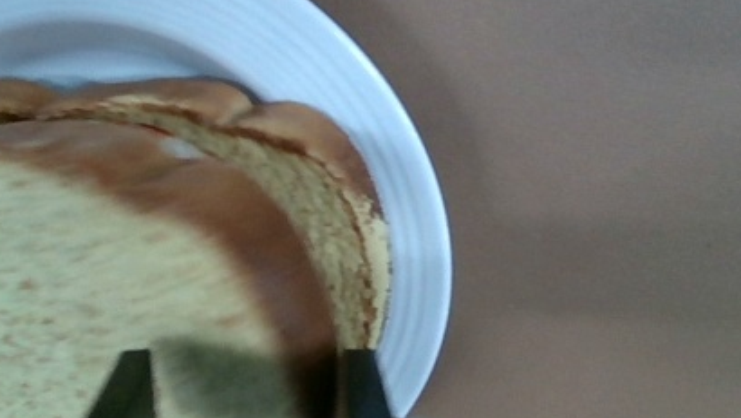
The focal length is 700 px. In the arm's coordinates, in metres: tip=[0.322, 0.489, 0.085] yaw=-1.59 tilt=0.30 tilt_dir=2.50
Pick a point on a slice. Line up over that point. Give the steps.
Slice: at (51, 247)
Going straight down, the gripper lands at: (248, 382)
Gap right in the picture ≈ -0.049 m
Gap up in the picture ≈ 0.029 m
Picture right, in the arm's axes = (cos(yaw), sin(yaw)) = (cos(-1.59), sin(-1.59)) = (-0.019, -1.000)
Picture up, in the arm's axes = (-sin(yaw), cos(yaw)) = (1.000, -0.019)
Move = gap right · picture right + gap up · picture up = -0.049 · (-0.019, -1.000) + 0.029 · (1.000, -0.019) = (0.030, 0.048) m
New position = tip + move = (0.322, 0.489) + (0.030, 0.048) = (0.352, 0.537) m
Length of the move = √(0.030² + 0.048²) = 0.057 m
Already lined up (within 0.02 m)? 0.057 ≥ 0.02, so no
